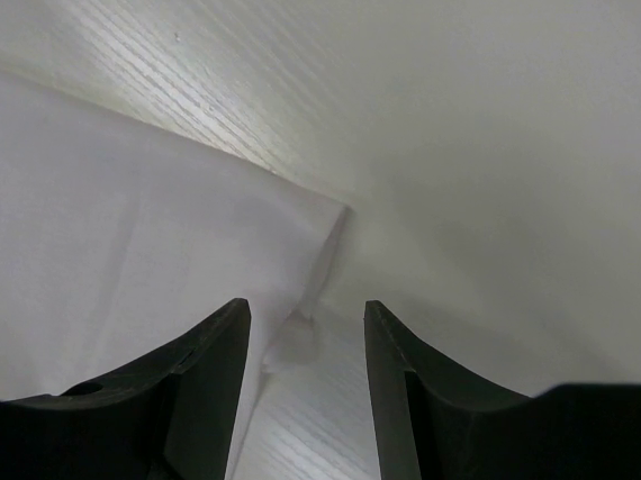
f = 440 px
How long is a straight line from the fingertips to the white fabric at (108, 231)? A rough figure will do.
4 inches

